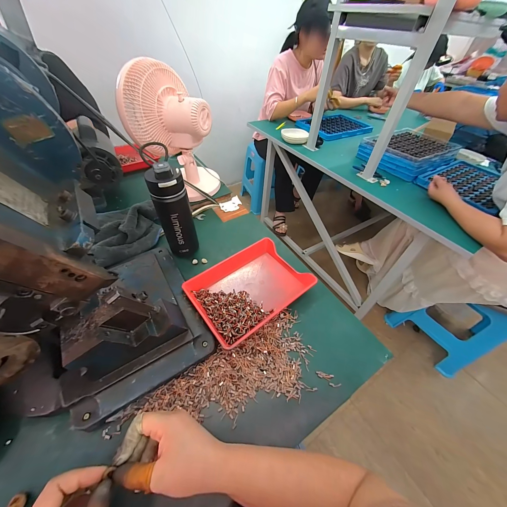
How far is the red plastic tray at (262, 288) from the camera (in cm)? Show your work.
Opposite edges: (218, 340), (312, 273)
Physical size ≈ 25.6 cm
Size in pixels = √((312 - 218)² + (340 - 273)²) = 115 px
Focal length ≈ 220 px
Distance = focal length × physical size / size in pixels = 220 × 25.6 / 115 = 49.0 cm
